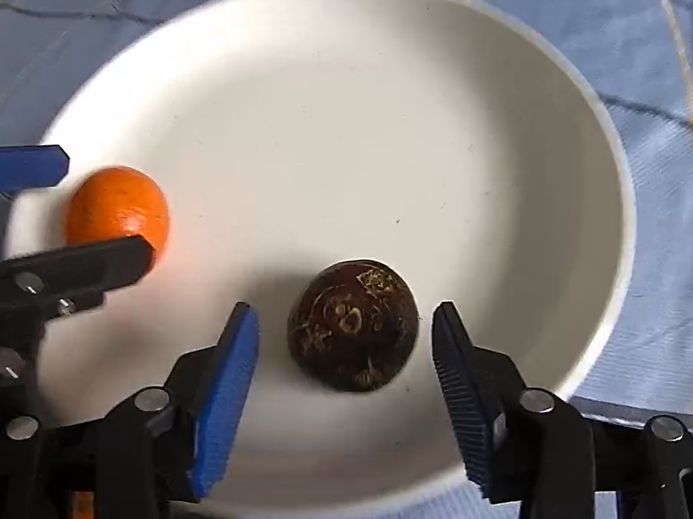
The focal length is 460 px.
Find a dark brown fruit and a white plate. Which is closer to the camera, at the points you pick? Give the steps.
Dark brown fruit: at (354, 323), depth ≈ 13.1 cm
White plate: at (317, 123), depth ≈ 21.8 cm
Depths: 13.1 < 21.8
Closer to the camera: dark brown fruit
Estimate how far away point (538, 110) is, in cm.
18.9
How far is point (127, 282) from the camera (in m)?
0.133
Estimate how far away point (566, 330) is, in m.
0.125
